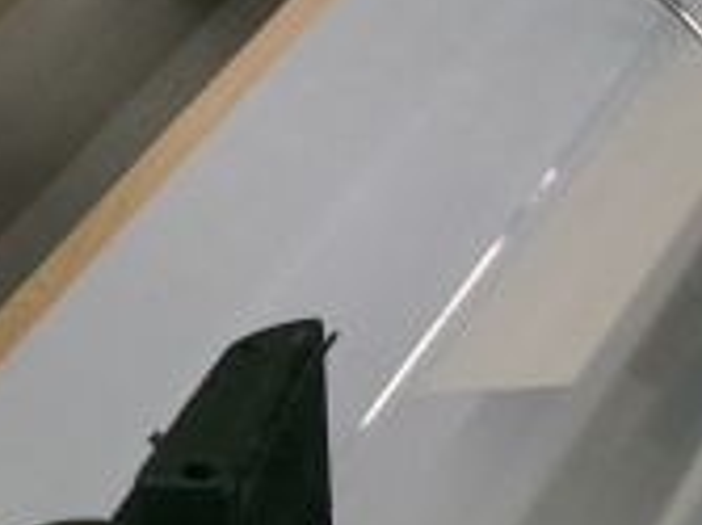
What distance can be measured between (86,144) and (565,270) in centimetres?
149.8

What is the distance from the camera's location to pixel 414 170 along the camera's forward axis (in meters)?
0.456

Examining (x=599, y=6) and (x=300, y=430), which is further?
(x=599, y=6)

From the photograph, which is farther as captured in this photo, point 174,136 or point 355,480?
point 174,136

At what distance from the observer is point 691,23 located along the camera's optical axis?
1.434 feet

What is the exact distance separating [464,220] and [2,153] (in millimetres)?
1603

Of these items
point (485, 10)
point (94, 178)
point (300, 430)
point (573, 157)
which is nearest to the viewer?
point (300, 430)

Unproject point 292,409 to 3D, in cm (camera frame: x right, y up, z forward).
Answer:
(-0.5, -1.4, 8.6)

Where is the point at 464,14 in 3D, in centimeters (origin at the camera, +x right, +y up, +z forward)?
(6.4, 13.7, 51.6)

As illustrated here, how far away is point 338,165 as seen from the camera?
0.481 m

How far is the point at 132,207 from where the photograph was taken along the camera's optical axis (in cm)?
54.7

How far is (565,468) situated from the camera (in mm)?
324

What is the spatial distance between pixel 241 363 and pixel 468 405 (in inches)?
10.85

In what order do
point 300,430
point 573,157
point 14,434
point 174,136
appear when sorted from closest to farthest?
point 300,430 < point 573,157 < point 14,434 < point 174,136

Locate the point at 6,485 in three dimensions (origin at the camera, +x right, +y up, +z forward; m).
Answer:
(-0.159, -0.105, 0.438)

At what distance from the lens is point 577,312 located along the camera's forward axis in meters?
0.364

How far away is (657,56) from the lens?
1.426 feet

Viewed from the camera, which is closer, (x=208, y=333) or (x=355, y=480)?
(x=355, y=480)

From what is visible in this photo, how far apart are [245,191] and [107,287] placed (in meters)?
0.088

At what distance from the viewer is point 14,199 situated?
5.693 feet

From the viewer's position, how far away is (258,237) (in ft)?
1.551

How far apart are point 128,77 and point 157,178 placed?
135.1 centimetres

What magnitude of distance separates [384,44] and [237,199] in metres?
0.124
